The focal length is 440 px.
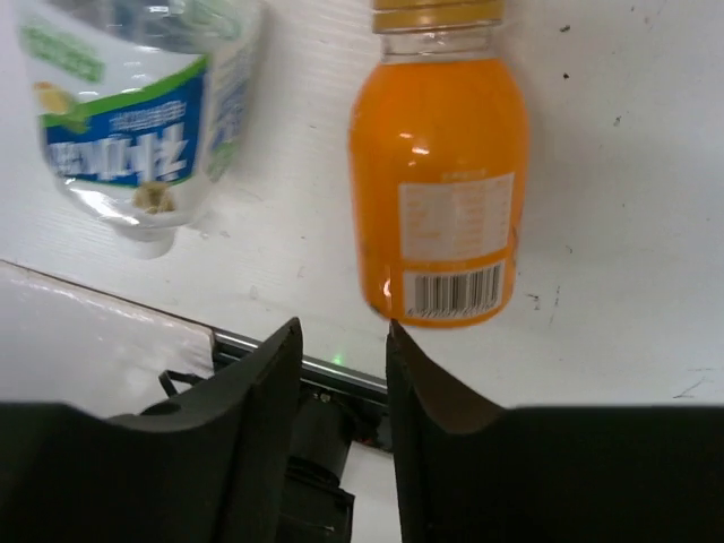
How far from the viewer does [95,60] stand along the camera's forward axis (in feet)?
0.432

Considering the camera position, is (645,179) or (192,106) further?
(645,179)

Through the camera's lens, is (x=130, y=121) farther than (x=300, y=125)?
No

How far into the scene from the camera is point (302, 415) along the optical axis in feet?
1.117

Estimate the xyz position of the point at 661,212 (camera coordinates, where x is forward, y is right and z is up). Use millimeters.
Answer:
(190, 129, 29)

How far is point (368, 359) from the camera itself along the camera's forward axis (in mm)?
326

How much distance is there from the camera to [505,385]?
0.308m

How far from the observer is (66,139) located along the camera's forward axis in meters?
0.156

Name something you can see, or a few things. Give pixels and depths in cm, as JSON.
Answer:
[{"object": "green-and-white-labelled bottle", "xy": [136, 136], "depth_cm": 14.9}, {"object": "orange bottle", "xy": [434, 191], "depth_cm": 14.0}]

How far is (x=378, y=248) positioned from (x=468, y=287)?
3.5 centimetres

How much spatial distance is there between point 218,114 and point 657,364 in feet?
0.879

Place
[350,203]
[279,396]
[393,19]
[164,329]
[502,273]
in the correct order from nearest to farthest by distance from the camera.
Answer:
1. [279,396]
2. [393,19]
3. [502,273]
4. [350,203]
5. [164,329]

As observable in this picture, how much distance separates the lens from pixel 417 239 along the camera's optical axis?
5.86 inches

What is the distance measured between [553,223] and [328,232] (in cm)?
11.6

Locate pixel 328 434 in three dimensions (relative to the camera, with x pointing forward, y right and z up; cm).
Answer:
(33.3, -2.5, -11.8)

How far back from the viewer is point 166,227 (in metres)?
0.187

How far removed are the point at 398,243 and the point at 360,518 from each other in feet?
1.855

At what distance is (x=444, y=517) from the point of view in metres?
0.061
